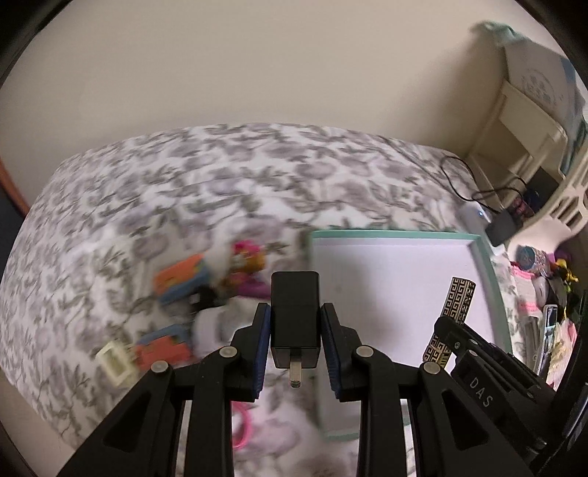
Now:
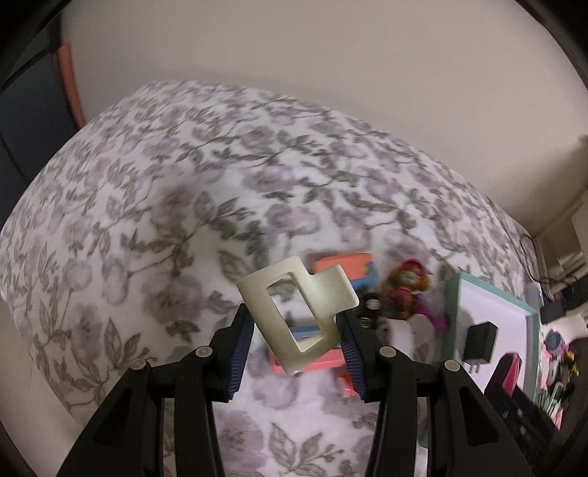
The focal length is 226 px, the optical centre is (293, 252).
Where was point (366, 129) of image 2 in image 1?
[223, 131]
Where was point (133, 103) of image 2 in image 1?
[51, 189]
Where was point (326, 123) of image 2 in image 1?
[184, 144]
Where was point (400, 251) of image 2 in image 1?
[244, 236]
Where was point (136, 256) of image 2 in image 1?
[67, 312]
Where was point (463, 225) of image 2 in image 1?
[336, 178]
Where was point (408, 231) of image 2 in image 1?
[254, 213]
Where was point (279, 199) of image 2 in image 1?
[139, 234]
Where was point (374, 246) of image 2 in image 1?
[217, 241]
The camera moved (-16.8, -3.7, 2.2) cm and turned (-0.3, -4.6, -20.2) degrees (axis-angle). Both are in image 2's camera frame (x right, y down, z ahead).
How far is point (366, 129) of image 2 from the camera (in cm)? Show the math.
Match in image 1: (223, 131)
Lens distortion: too large to triangulate
Depth ≈ 40.0 cm
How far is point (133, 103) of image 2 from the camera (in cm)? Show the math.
Match in image 1: (51, 189)
Lens distortion: too large to triangulate
Depth ≈ 37.9 cm
